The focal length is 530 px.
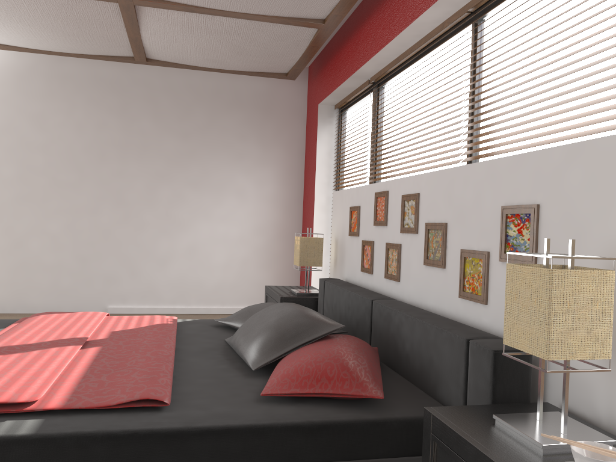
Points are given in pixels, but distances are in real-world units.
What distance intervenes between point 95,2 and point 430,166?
250cm

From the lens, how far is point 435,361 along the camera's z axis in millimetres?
1988

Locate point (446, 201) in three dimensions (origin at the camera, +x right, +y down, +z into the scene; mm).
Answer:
(609, -128, 2345)

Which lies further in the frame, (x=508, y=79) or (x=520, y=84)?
(x=508, y=79)

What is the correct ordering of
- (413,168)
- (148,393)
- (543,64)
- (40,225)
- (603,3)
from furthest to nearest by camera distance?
1. (40,225)
2. (413,168)
3. (543,64)
4. (603,3)
5. (148,393)

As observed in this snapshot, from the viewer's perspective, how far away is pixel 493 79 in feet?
8.63

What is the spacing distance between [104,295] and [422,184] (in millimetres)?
3721

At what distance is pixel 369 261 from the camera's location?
10.8 ft

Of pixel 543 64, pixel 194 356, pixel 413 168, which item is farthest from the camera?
pixel 413 168

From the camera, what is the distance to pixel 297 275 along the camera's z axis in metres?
5.61

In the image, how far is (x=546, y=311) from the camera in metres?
1.23

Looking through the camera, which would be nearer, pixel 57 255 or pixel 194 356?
pixel 194 356

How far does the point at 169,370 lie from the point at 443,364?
3.40 feet

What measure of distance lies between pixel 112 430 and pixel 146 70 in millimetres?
4394

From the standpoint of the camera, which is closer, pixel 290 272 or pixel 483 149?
pixel 483 149

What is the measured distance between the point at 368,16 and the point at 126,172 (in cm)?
279

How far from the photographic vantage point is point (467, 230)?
216cm

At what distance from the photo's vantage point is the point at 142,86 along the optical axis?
17.2ft

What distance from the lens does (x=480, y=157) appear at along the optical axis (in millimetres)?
2589

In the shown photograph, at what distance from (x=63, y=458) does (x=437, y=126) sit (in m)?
2.58

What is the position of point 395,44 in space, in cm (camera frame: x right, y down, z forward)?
(56, -119, 338)

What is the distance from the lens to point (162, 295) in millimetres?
5303

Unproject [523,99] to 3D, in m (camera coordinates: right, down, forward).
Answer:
(0.92, -0.56, 2.28)
